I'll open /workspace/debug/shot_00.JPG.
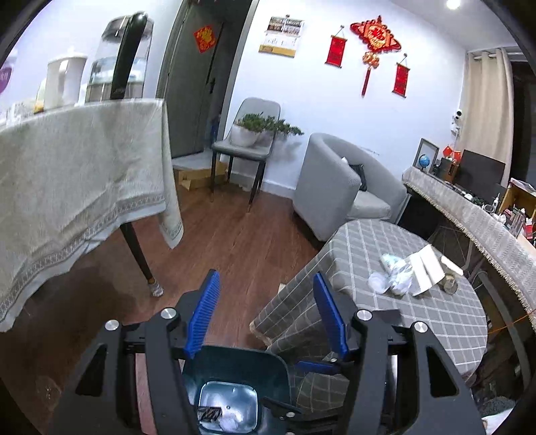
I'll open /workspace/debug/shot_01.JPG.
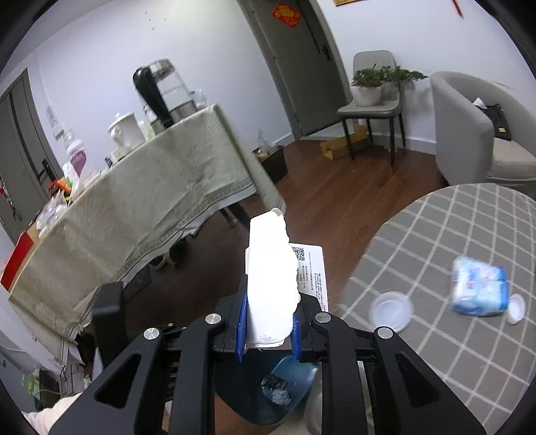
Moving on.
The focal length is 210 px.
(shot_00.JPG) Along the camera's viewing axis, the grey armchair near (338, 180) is 41 in out.
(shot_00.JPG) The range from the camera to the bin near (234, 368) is 17 in.
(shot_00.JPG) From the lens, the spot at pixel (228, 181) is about 75 in away.
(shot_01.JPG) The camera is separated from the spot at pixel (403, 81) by 37 in.
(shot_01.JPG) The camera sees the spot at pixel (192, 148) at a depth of 19 in.
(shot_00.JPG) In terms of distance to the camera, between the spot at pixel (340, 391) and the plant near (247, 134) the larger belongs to the plant near (247, 134).
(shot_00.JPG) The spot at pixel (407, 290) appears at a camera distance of 12 in.
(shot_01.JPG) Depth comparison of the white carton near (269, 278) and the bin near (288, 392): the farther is the bin.
